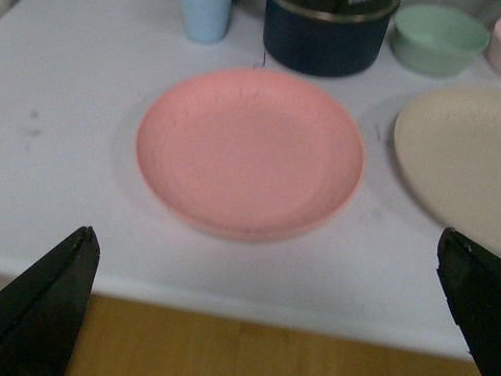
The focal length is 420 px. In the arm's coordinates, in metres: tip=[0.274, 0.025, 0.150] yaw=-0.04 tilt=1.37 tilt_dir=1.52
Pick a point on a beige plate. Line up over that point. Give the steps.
Beige plate: pixel (482, 163)
Where the gripper would land: below the picture
Offset right in the picture ≈ 0.276 m
Offset up in the picture ≈ 0.248 m
Picture right, in the arm's axes = (cos(yaw), sin(yaw)) = (cos(-0.04), sin(-0.04)) = (0.999, -0.040)
Picture up, in the arm's axes = (-sin(yaw), cos(yaw)) = (0.040, 0.999)
Move = offset right × picture right + offset up × picture up = 0.276 × (0.999, -0.040) + 0.248 × (0.040, 0.999) = (0.286, 0.237) m
Target = tip + move = (0.274, 0.025) + (0.286, 0.237) = (0.560, 0.262) m
Distance to move = √(0.286² + 0.237²) = 0.371 m
Lined up to begin with (within 0.02 m)? 0.371 ≥ 0.02, so no
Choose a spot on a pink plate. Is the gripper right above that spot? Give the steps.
Pink plate: pixel (248, 148)
Where the gripper would land: below the picture
Offset right in the picture ≈ 0.034 m
Offset up in the picture ≈ 0.270 m
Picture right, in the arm's axes = (cos(yaw), sin(yaw)) = (cos(-0.04), sin(-0.04)) = (0.999, -0.040)
Picture up, in the arm's axes = (-sin(yaw), cos(yaw)) = (0.040, 0.999)
Move = offset right × picture right + offset up × picture up = 0.034 × (0.999, -0.040) + 0.270 × (0.040, 0.999) = (0.045, 0.268) m
Target = tip + move = (0.274, 0.025) + (0.045, 0.268) = (0.319, 0.293) m
Distance to move = √(0.045² + 0.268²) = 0.272 m
Lined up (within 0.02 m)? 0.272 ≥ 0.02, so no
